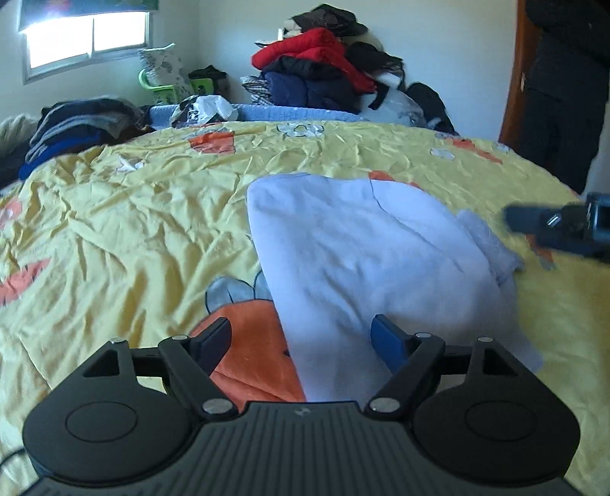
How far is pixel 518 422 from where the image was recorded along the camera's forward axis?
43 mm

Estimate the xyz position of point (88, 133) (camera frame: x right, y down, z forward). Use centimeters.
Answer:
(-42.5, -23.7, 40.9)

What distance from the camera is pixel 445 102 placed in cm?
160.8

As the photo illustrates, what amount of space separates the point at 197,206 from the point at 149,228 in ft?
0.188

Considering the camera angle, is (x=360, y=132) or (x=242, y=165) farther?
(x=360, y=132)

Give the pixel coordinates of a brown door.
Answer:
[519,80]

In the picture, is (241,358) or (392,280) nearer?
(241,358)

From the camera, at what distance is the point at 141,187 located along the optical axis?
0.299 m

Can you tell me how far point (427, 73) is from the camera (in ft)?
5.066

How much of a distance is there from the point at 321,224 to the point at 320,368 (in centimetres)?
12.7

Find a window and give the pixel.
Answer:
(88,38)

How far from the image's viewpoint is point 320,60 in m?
1.189

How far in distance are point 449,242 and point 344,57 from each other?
1.499m

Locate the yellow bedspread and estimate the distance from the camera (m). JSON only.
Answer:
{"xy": [134, 229], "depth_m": 0.234}

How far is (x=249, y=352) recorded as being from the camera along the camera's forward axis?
6.06 inches

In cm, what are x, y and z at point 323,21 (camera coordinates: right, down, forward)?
(11.7, -129.6, 120.4)

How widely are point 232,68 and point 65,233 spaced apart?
2.444 m

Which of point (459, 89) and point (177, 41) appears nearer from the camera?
point (459, 89)

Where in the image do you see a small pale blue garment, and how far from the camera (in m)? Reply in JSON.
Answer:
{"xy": [366, 252], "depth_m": 0.199}

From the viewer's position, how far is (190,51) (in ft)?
6.479

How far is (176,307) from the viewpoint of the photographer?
172 millimetres
